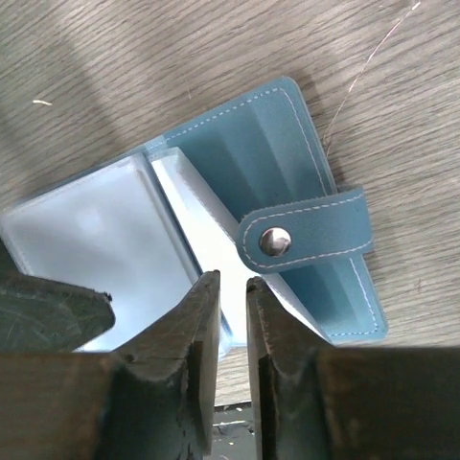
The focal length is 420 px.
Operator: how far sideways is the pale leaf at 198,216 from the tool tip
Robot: For the pale leaf at 198,216: 1.3 cm to the left.
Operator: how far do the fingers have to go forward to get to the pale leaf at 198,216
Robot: Still 2.4 cm.
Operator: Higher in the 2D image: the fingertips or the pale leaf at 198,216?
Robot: In the 2D image, the pale leaf at 198,216 appears higher than the fingertips.
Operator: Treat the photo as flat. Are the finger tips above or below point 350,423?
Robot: In the photo, the finger tips are above point 350,423.
